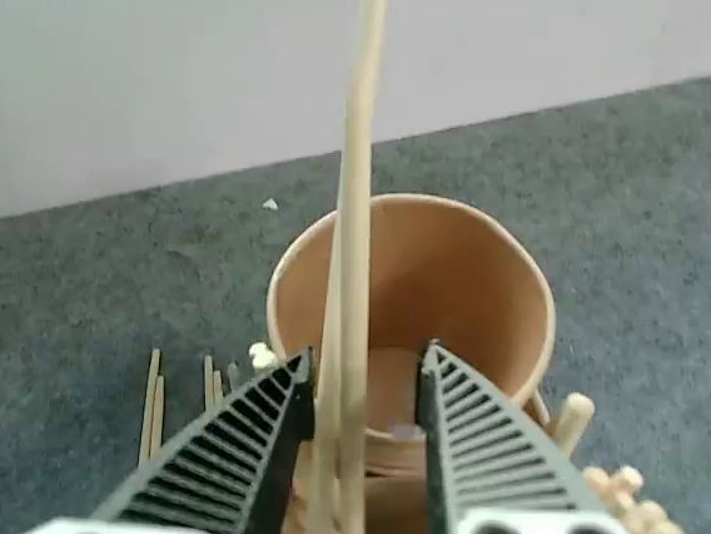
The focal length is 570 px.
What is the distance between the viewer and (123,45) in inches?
15.74

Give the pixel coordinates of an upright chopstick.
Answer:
[362,164]

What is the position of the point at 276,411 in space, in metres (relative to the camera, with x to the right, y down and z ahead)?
(-0.016, 0.028, 0.111)

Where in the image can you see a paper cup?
(471,280)

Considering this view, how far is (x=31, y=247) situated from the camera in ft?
1.353

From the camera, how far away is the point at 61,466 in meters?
0.309

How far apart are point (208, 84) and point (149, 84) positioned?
44 mm

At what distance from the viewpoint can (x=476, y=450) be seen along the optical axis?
3.69 inches

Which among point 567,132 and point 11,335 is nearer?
point 11,335

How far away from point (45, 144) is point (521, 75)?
0.412 m

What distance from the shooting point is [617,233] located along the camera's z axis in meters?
0.443

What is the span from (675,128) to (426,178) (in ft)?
0.831

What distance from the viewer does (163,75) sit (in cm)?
42.5

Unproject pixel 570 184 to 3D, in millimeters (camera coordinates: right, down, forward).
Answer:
(174, -67, 472)

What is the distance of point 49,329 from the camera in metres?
0.369

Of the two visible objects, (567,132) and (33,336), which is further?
(567,132)

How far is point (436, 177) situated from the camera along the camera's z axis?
1.514 feet

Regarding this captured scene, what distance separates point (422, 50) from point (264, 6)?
14.0 centimetres
